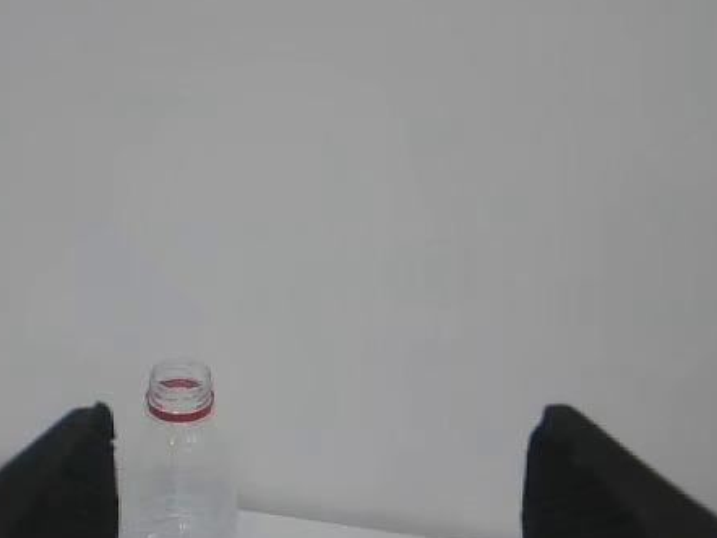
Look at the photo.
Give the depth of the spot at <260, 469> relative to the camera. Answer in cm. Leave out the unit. 59.6
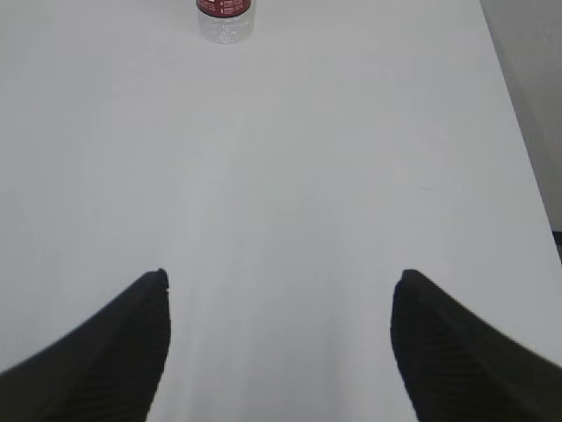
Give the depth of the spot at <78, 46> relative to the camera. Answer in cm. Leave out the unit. 48.0
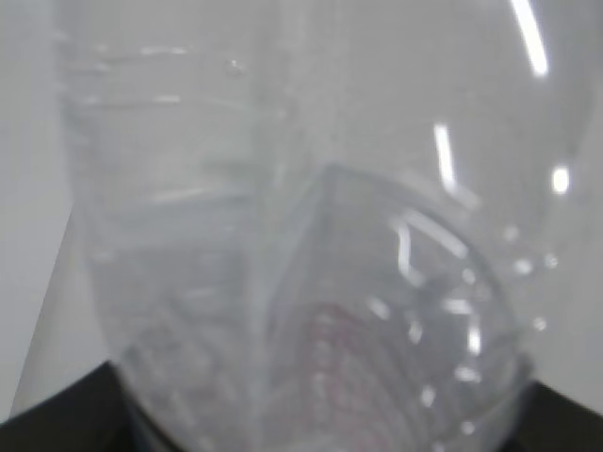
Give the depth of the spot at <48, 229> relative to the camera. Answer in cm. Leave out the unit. 36.9
